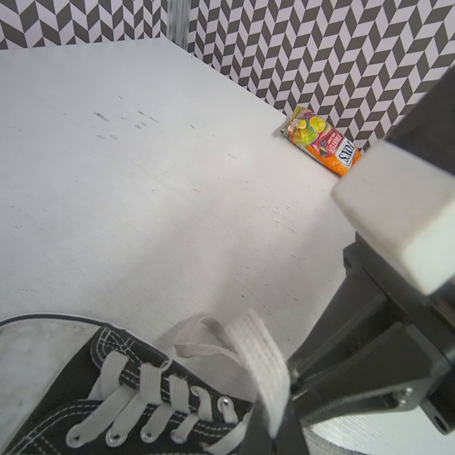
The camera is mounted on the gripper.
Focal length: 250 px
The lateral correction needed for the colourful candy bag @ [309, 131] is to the right.
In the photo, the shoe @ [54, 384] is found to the left of the gripper.
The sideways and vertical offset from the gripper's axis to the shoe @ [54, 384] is 4.6 inches to the left and 1.8 inches down.
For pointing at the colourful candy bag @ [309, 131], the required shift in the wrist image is up.
